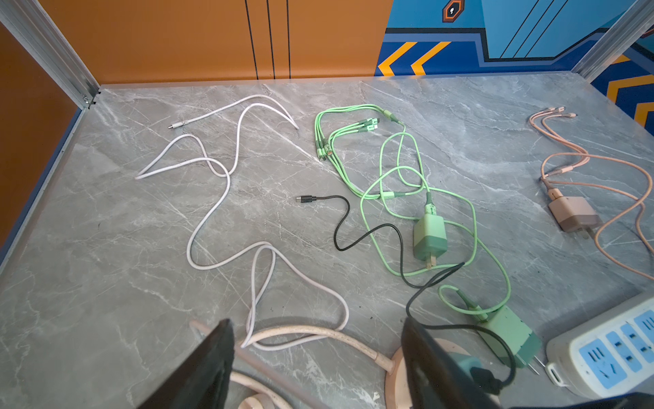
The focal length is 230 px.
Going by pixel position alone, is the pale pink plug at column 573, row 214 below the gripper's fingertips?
No.
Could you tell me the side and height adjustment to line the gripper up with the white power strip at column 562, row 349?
Go 26.2cm to the right and 15.8cm down.
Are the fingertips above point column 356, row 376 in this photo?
Yes.
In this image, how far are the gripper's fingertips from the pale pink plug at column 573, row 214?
My estimate: 44.1cm.
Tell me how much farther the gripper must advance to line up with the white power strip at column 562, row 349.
9.0cm forward.
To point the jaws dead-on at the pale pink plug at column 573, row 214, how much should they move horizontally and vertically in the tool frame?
Go 37.0cm to the right and 8.0cm down.
